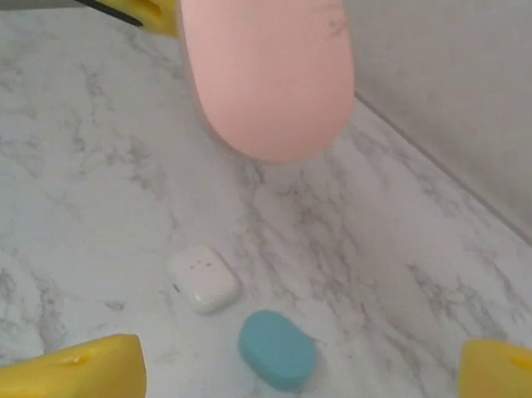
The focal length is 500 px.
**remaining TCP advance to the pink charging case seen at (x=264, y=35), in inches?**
1.8 inches

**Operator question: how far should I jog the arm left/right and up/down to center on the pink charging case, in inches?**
0.3 inches left, 2.0 inches up

